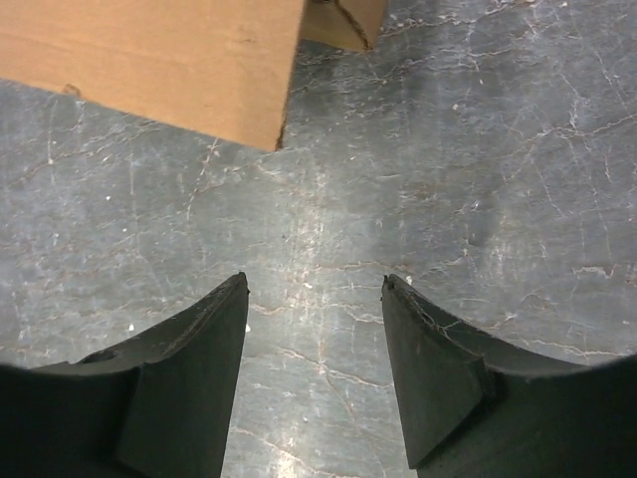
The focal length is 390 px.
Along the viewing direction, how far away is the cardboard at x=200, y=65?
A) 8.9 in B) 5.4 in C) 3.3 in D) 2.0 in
B

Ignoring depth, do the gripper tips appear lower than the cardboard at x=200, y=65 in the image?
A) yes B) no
A

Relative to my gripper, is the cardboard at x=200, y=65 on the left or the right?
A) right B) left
B

